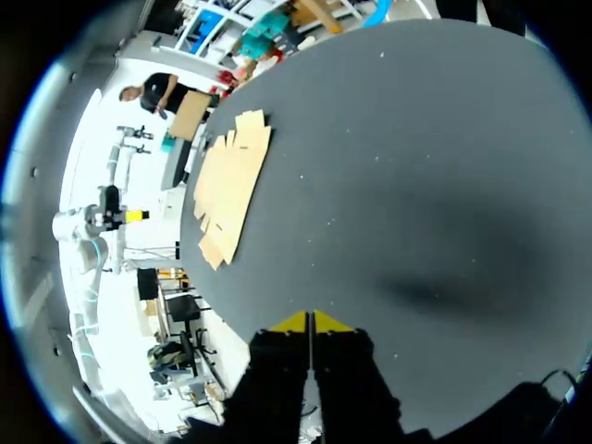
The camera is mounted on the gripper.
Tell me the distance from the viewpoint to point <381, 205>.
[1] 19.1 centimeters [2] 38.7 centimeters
[1] 19.1 centimeters
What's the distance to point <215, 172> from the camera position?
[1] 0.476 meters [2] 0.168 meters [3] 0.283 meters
[1] 0.476 meters
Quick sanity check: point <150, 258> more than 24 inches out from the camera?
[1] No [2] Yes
[2] Yes
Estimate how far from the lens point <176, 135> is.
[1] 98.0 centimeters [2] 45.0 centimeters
[1] 98.0 centimeters
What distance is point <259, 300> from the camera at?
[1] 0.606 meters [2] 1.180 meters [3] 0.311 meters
[3] 0.311 meters
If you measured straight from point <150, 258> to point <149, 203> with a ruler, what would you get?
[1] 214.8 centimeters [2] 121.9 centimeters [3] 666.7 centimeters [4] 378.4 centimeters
[2] 121.9 centimeters
